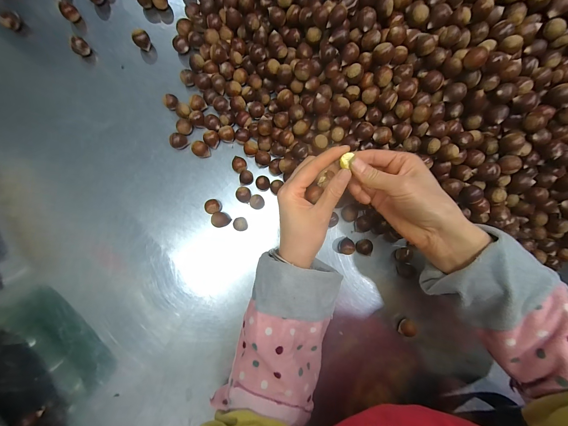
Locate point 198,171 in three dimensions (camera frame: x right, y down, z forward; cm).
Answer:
(-12.8, -6.2, 36.0)

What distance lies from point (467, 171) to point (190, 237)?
391mm

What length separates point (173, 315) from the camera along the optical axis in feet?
1.142

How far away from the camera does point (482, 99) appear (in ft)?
0.958

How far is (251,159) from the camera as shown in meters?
0.367

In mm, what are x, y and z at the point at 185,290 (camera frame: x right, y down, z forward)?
(-144, 113, 352)

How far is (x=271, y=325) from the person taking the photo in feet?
0.909

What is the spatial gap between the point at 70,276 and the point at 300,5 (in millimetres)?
500

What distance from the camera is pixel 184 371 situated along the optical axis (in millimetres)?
343

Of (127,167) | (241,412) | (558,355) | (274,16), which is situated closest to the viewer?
(558,355)

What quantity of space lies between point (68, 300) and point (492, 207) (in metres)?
0.601

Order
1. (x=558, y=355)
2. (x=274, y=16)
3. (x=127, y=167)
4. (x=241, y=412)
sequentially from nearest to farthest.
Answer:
(x=558, y=355) → (x=241, y=412) → (x=274, y=16) → (x=127, y=167)

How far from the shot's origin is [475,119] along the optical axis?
304 millimetres

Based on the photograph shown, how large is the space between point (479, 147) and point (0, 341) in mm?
700

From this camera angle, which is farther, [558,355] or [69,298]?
[69,298]

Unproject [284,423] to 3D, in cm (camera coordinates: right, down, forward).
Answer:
(0.0, 23.1, 26.3)

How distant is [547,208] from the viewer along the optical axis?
33.3 cm

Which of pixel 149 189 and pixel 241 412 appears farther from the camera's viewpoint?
pixel 149 189

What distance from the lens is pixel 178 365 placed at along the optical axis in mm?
343

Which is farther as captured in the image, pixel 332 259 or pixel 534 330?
pixel 332 259

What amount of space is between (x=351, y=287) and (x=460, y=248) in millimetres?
159

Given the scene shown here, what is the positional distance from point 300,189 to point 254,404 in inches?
9.68

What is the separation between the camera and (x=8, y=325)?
0.334 meters
